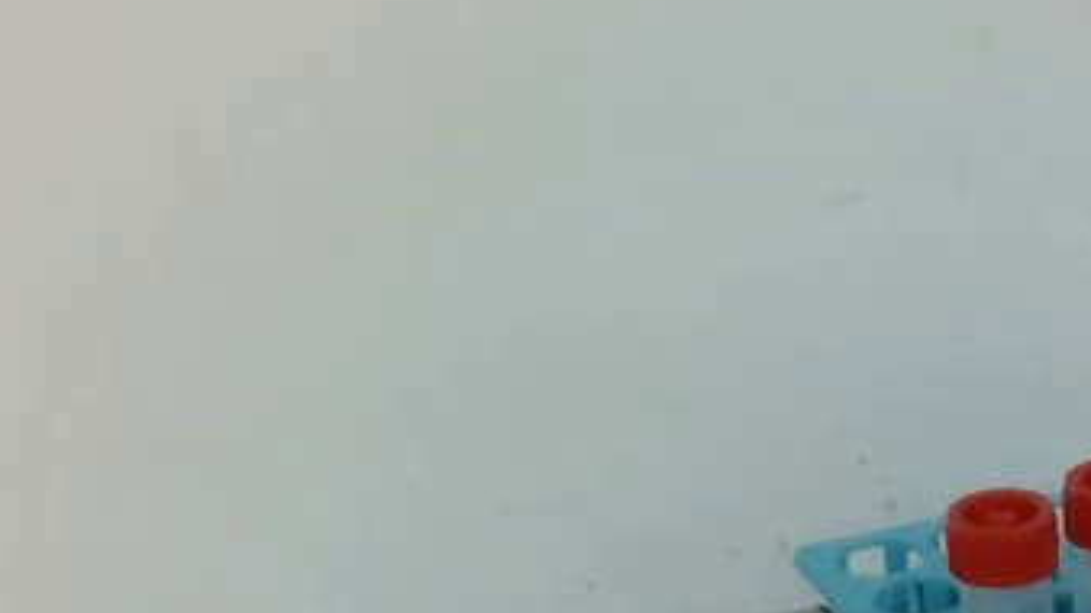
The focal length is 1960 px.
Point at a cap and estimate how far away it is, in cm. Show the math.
Position in the image: (1002, 530)
Edge pixels: (947, 537), (1057, 537)
Size in pixels = 1057 - 947 = 110 px
Physical size ≈ 2.9 cm
Distance from the camera = focal length * physical size / size in pixels = 1960 * 2.9 / 110 = 51.7 cm
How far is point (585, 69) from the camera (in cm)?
62.7
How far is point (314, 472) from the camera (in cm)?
65.1
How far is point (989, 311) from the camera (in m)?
0.701
